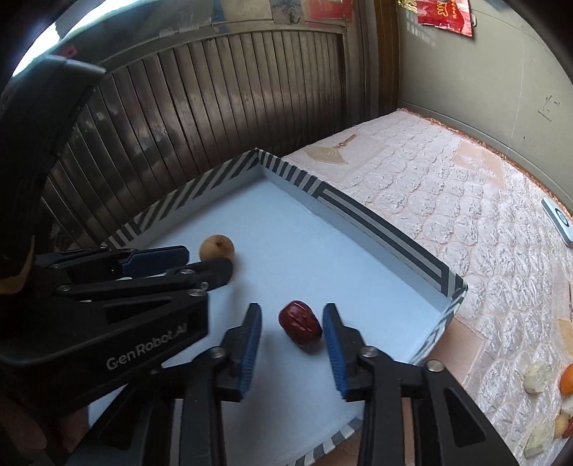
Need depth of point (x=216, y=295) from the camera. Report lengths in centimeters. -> 15.2 cm
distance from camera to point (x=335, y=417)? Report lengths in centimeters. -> 9.5 cm
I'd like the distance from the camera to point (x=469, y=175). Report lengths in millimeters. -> 215 mm
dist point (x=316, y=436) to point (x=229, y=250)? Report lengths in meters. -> 0.135 m
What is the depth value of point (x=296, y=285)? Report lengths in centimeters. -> 15.0 cm
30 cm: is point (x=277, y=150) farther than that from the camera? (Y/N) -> Y
